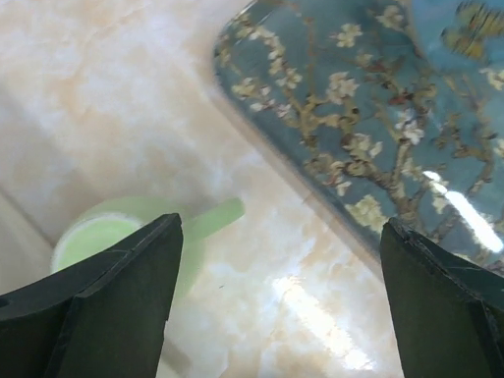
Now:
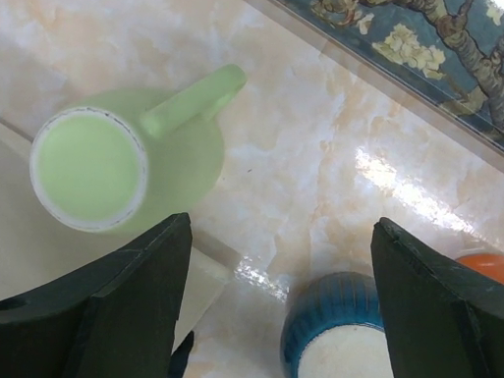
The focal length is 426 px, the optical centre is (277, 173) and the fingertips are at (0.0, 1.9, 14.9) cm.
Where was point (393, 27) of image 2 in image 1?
[363, 196]
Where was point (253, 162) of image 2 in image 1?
[226, 280]
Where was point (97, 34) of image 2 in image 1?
[118, 137]
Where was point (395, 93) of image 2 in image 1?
[356, 248]
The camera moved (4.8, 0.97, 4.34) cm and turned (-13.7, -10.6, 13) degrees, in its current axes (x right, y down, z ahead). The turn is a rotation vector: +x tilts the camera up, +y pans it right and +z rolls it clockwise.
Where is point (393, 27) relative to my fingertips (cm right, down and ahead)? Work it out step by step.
In image 1: (363, 196)
Lens distortion: small
Corrected for the turn = (363, 196) rotated by (13.7, 10.6, -13) degrees = (443, 61)
Parallax in x = 443 − 393 = 50 px
Pixels from centre = 443 − 277 = 166 px
Depth = (focal length × move right − pixels from centre × move ahead) / parallax = (426 × 4.8 − 166 × 4.34) / 50 = (2044.8 − 720.44) / 50 = 1324.36 / 50 = 26.5 cm
Right of the camera = (x − centre x) × depth / focal length = (393 − 277) × 26.5 / 426 = 7.2 cm
Down from the camera = (y − centre y) × depth / focal length = (27 − 173) × 26.5 / 426 = -9.1 cm
From the fingertips = (right, down, depth) − fingertips = (7.2, -9.1, 26.5) − (0.0, 1.9, 14.9) = (7.2, -11.0, 11.6) cm
Would closing now pinch that exact spot? no
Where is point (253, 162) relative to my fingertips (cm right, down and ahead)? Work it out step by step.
In image 1: (226, 280)
Lens distortion: small
Corrected for the turn = (226, 280) rotated by (13.7, 10.6, -13) degrees = (318, 176)
Parallax in x = 318 − 253 = 65 px
Pixels from centre = 318 − 277 = 41 px
Depth = (focal length × move right − pixels from centre × move ahead) / parallax = (426 × 4.8 − 41 × 4.34) / 65 = (2044.8 − 177.94) / 65 = 1866.86 / 65 = 28.7 cm
Right of the camera = (x − centre x) × depth / focal length = (253 − 277) × 28.7 / 426 = -1.6 cm
Down from the camera = (y − centre y) × depth / focal length = (162 − 173) × 28.7 / 426 = -0.7 cm
From the fingertips = (right, down, depth) − fingertips = (-1.6, -0.7, 28.7) − (0.0, 1.9, 14.9) = (-1.6, -2.6, 13.8) cm
Would closing now pinch that exact spot? no
